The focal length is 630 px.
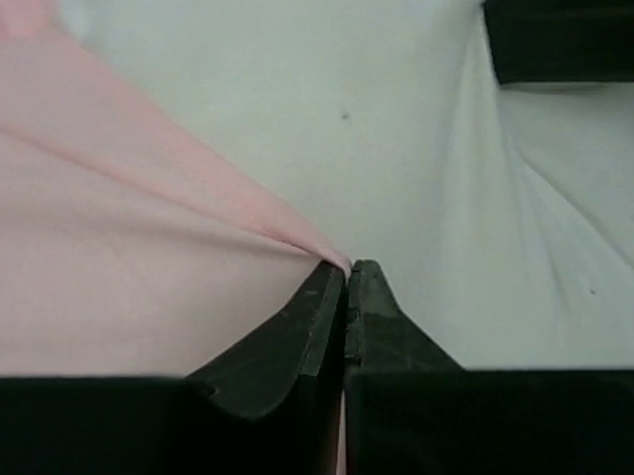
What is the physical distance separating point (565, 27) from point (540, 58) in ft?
0.042

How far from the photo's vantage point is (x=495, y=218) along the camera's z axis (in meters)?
0.200

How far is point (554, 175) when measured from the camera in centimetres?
21.2

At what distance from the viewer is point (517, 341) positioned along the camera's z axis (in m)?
0.202

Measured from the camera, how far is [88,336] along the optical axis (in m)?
0.205

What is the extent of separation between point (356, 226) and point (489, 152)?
51mm

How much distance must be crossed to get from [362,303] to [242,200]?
0.088 m

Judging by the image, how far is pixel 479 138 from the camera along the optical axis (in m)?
0.199

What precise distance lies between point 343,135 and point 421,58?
0.035 meters

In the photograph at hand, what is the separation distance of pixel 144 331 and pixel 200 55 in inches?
3.52

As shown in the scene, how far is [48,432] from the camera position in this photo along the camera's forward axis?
3.5 cm

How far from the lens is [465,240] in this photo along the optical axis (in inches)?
7.77

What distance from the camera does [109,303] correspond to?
0.204m

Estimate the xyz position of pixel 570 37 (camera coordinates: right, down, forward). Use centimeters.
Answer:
(7.7, -6.1, 18.1)

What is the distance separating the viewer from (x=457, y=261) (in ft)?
0.646

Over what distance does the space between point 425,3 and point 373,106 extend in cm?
3.7

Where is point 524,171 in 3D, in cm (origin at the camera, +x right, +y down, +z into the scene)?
(7.1, -2.3, 20.7)

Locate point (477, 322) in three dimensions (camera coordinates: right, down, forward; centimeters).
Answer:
(5.2, 2.7, 19.9)
